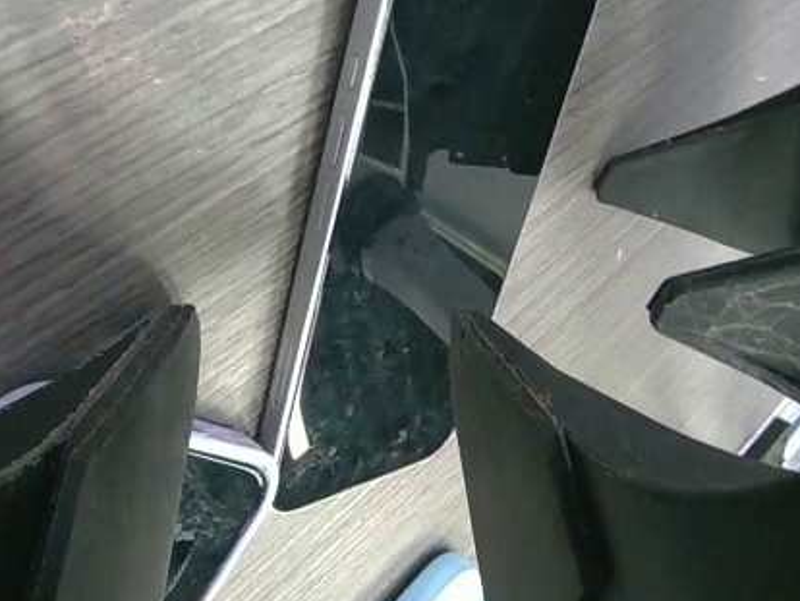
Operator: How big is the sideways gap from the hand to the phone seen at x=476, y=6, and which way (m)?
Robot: Roughly 0.033 metres right for the phone seen at x=476, y=6.
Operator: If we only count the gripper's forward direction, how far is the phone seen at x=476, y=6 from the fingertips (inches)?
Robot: 2.2 inches forward.
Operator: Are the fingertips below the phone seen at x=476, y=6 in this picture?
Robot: Yes.
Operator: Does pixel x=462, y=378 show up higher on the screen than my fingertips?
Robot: No.
